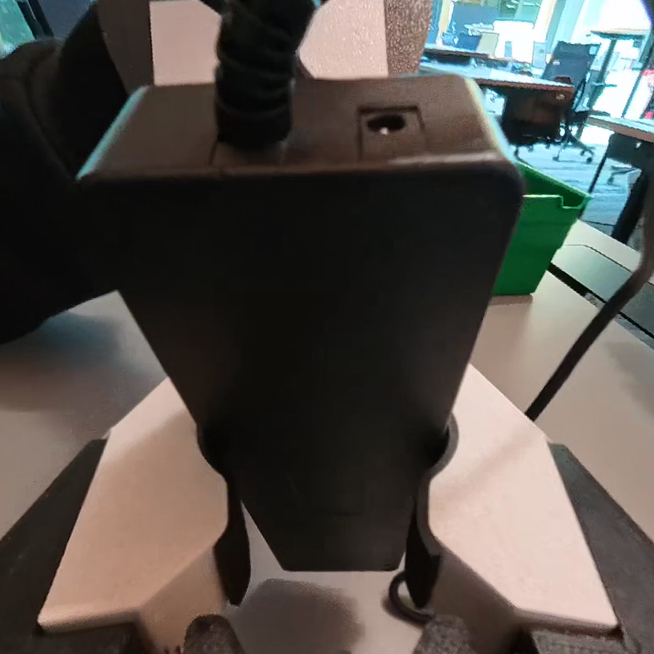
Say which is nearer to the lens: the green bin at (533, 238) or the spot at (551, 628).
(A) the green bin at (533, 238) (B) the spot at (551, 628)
B
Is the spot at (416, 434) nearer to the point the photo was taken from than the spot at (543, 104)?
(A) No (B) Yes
B
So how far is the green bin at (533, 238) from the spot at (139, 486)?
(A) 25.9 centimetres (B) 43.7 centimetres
B
